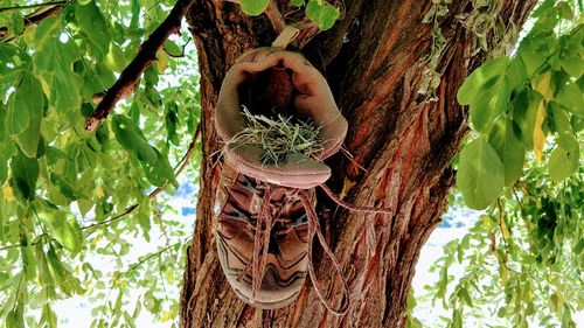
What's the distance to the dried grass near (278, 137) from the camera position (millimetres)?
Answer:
1001 millimetres.
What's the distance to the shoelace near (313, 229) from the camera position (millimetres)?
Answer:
1059 millimetres.
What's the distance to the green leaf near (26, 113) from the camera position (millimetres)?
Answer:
855 millimetres.
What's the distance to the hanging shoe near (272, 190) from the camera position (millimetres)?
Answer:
1031 millimetres.
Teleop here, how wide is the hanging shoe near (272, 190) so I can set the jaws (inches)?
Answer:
3.9 inches.
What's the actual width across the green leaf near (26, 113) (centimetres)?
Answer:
2.8 centimetres.
